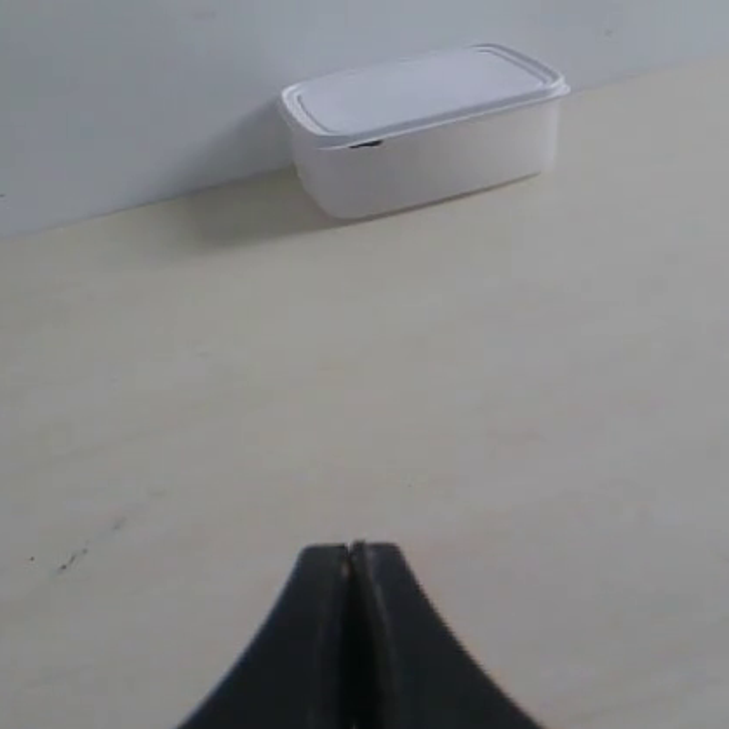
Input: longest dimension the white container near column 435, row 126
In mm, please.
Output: Approximately 187 millimeters.
